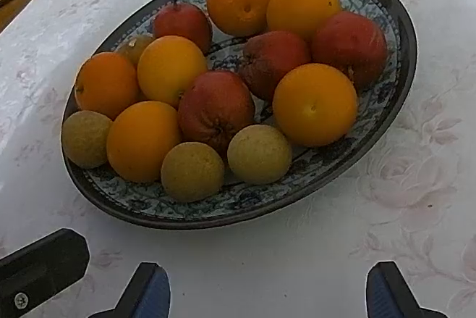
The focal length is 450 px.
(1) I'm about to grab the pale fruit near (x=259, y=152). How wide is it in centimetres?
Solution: 2.3 cm
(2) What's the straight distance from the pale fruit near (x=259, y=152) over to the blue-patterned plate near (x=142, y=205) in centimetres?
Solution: 5.3 cm
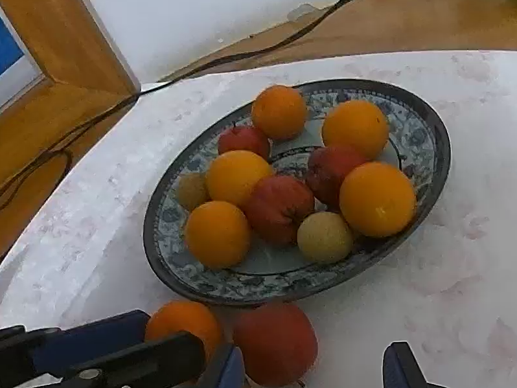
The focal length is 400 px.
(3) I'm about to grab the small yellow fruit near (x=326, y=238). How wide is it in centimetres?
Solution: 2.2 cm
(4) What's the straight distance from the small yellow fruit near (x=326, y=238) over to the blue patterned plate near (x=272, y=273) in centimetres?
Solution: 3.6 cm
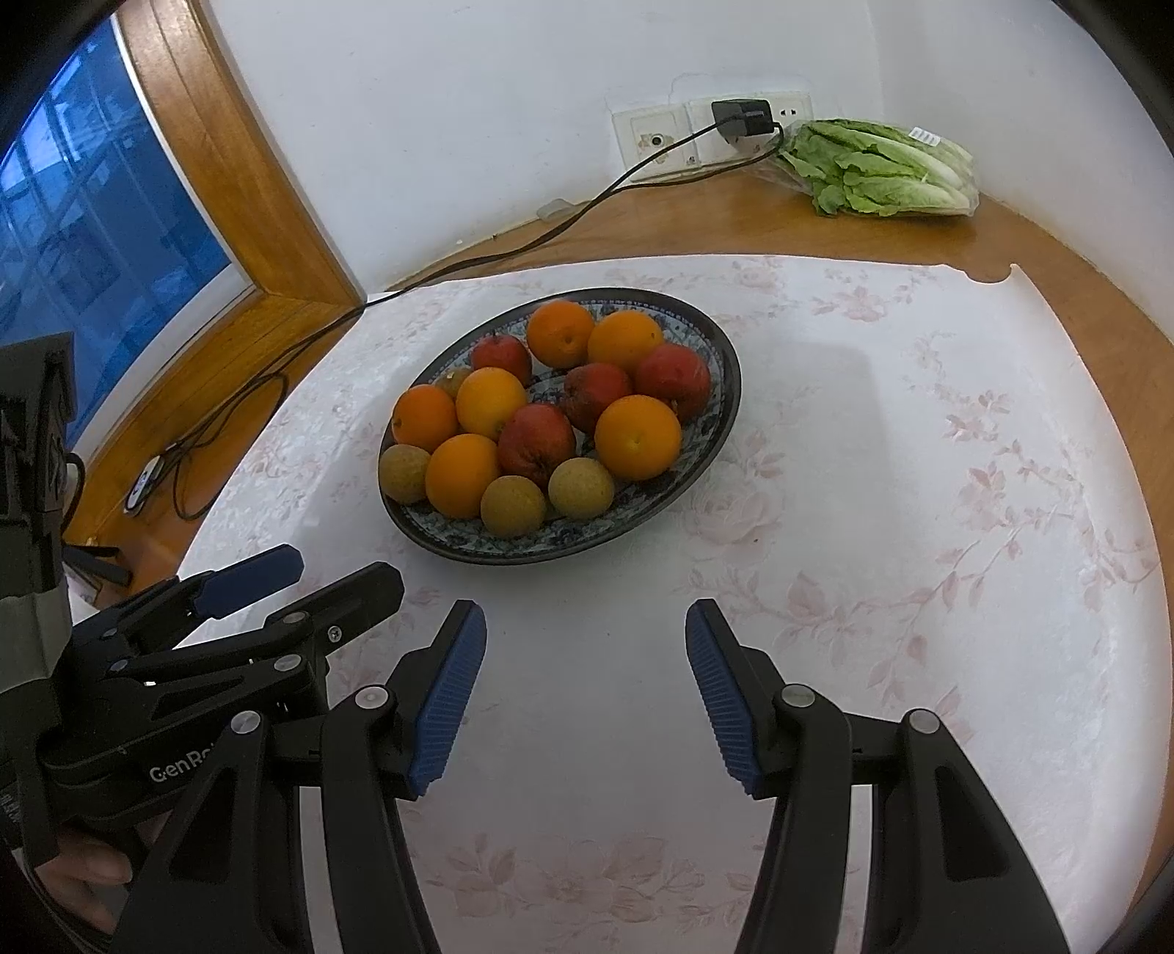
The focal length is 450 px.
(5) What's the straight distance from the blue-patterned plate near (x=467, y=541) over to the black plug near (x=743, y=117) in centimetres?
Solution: 47.1 cm
